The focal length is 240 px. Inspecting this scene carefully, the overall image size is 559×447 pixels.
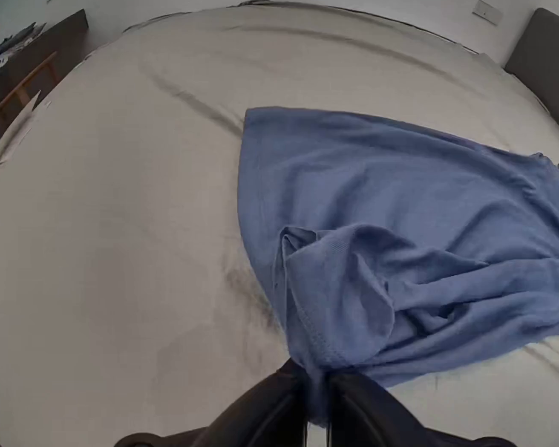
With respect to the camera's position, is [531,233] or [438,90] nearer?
[531,233]

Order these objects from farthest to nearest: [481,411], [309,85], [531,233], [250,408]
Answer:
[309,85]
[531,233]
[481,411]
[250,408]

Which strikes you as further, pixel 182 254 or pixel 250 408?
pixel 182 254

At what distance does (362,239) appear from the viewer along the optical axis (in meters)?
0.173

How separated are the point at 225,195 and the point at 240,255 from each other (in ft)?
0.212

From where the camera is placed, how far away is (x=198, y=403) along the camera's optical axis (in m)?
0.140

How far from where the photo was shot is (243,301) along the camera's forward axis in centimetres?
18.0

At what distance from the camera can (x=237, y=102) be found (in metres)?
0.313

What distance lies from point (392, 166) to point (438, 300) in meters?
0.143

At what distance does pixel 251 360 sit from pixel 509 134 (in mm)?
598

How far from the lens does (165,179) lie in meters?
0.246

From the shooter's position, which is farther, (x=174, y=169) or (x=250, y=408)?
(x=174, y=169)

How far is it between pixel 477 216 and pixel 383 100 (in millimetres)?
232

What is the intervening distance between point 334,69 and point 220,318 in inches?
16.74

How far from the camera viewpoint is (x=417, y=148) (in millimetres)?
242

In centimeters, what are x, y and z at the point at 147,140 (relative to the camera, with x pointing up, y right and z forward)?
(11.2, -17.6, 28.3)

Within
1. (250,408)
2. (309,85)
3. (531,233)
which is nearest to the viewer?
(250,408)

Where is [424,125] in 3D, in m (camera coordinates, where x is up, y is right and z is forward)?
(0.154, 0.207, 0.299)

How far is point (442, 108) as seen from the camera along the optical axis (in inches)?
13.16

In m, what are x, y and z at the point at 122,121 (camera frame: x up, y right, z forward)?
(0.165, -0.249, 0.316)

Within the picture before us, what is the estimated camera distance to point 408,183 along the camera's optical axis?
0.219 metres

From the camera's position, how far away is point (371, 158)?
23.7cm

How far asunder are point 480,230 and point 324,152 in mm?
182
